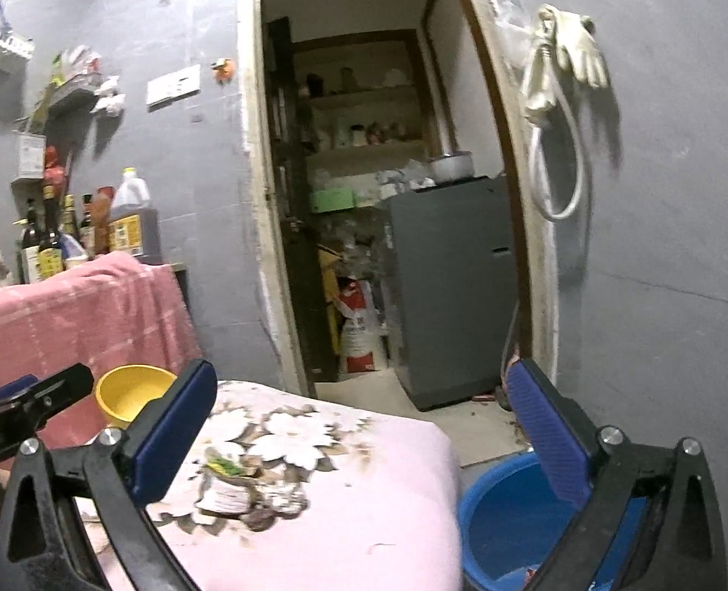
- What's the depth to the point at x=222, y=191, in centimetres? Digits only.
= 76.0
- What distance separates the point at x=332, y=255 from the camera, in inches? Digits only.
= 67.5
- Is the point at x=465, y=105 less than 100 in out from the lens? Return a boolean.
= True
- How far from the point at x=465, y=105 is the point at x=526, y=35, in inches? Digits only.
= 36.9
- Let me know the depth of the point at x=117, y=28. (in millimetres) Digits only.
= 628
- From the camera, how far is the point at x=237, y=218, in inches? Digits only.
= 30.5
